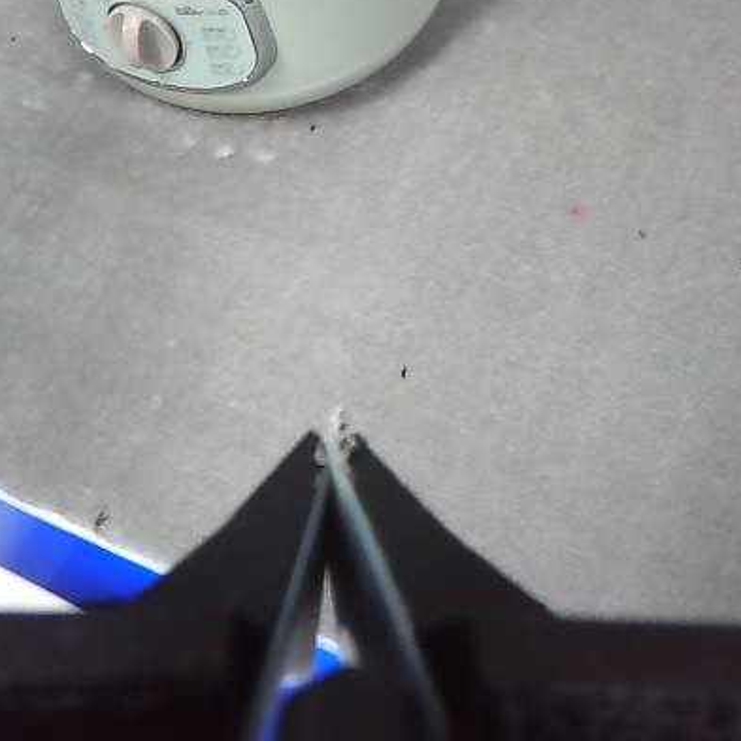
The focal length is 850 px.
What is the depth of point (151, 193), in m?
0.490
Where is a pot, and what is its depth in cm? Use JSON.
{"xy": [263, 16], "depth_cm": 42.0}
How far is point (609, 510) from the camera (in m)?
0.385
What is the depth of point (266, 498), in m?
0.104
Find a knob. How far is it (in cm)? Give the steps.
Position in the image: (149, 44)
Edge pixels: (124, 4), (166, 71)
Size in pixels = √((166 - 124)² + (71 - 4)²) = 79 px
Actual size ≈ 3.8 cm
Depth = focal length · actual size / size in pixels = 850 · 3.8 / 79 = 40.9 cm
